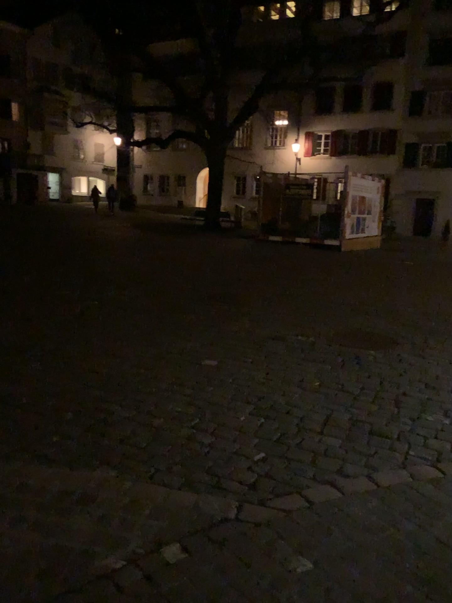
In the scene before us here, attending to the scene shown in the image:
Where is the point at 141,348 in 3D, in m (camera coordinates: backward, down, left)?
(-4.70, 0.51, 0.79)

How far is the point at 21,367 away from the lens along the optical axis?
13.3ft

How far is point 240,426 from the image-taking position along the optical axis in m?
3.26

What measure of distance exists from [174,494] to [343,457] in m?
1.03

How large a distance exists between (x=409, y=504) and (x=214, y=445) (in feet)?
3.70

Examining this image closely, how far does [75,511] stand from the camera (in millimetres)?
2285

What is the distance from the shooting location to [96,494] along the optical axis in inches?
95.4

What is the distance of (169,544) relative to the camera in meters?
2.10

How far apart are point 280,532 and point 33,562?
102 centimetres

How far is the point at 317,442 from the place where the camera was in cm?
306

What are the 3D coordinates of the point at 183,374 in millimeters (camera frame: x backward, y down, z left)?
(-4109, 655, 341)

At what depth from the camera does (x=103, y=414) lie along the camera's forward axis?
10.9 feet

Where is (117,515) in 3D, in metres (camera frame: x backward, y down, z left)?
(-2.27, 1.00, 0.49)

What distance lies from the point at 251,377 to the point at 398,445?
4.60ft

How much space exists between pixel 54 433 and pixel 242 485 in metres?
1.21

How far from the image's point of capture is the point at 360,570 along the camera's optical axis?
1.96 m

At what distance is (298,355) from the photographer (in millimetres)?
4711
